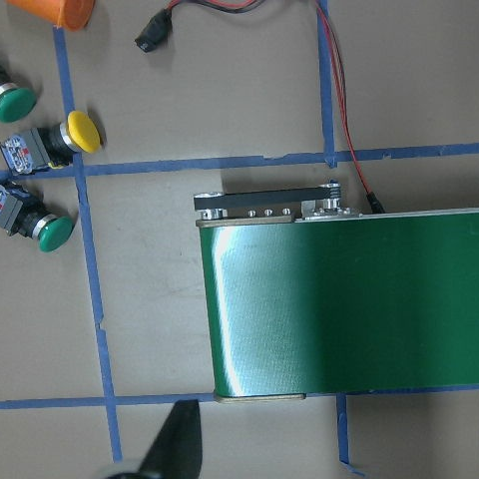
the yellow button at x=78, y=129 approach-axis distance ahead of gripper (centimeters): 26
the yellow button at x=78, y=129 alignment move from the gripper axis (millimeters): 212 to the left and 127 up
